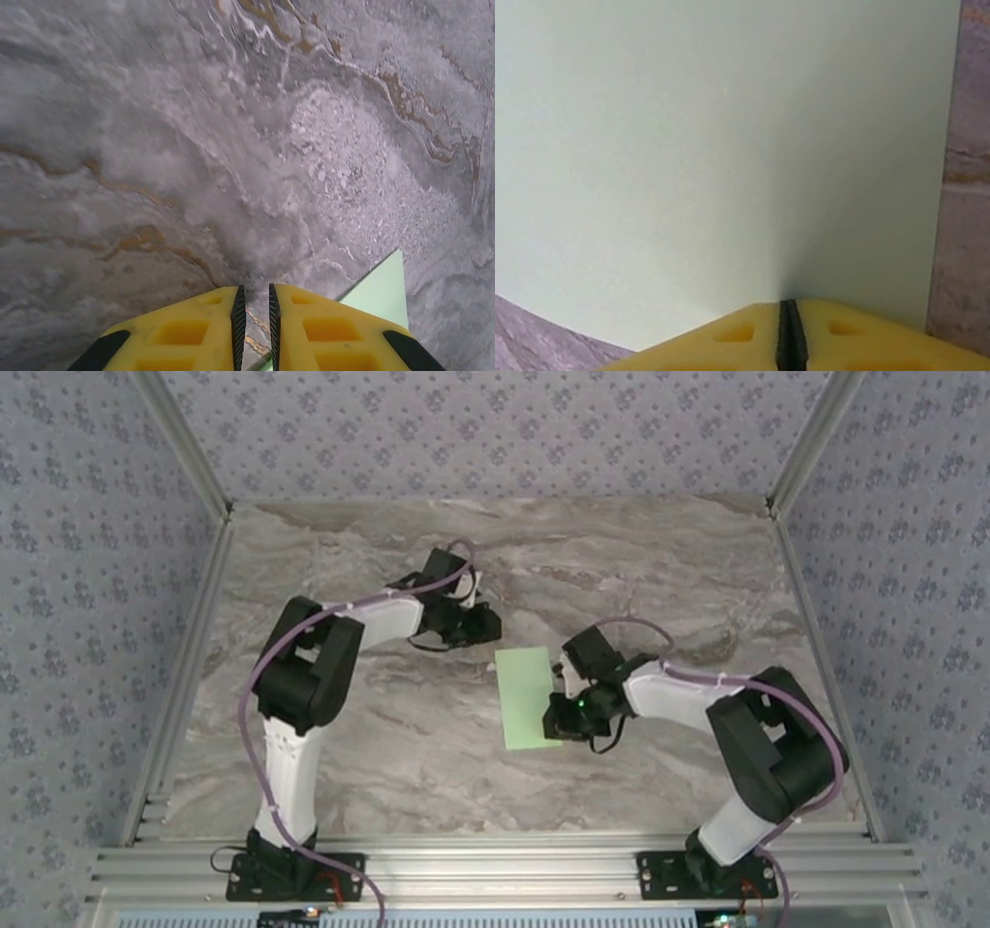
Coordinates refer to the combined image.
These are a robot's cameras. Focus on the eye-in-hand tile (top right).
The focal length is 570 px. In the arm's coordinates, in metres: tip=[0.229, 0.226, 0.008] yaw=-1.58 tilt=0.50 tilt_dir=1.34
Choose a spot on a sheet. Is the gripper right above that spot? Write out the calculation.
Sheet: at (699, 24)
Where the gripper would land: (796, 327)
Offset right in the image ≈ -0.014 m
Offset up in the image ≈ 0.049 m
Image right, in the arm's axes = (cos(yaw), sin(yaw)) = (cos(-1.58), sin(-1.58)) = (-0.009, -1.000)
Image up, in the arm's axes = (-sin(yaw), cos(yaw)) = (1.000, -0.009)
Move = offset right × image right + offset up × image up = -0.014 × (-0.009, -1.000) + 0.049 × (1.000, -0.009) = (0.049, 0.014) m
New position = tip + move = (0.229, 0.226) + (0.049, 0.014) = (0.278, 0.240) m
Length of the move = √(0.049² + 0.014²) = 0.051 m
Lined up (within 0.02 m)? 0.051 ≥ 0.02, so no
